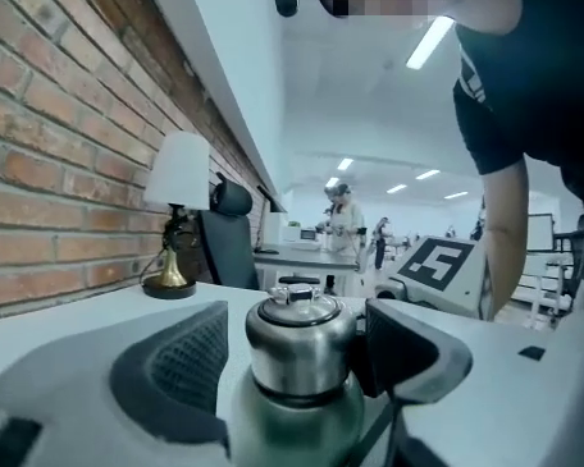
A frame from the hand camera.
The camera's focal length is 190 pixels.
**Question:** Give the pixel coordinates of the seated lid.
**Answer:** <297, 330>

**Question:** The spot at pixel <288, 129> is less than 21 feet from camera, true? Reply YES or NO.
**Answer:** YES

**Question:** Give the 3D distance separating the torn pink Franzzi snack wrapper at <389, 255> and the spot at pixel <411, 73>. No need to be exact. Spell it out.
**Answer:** not in this picture

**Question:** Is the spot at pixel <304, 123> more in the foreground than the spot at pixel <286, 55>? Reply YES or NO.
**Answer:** NO

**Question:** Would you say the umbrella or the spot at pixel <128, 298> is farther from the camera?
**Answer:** umbrella not visible

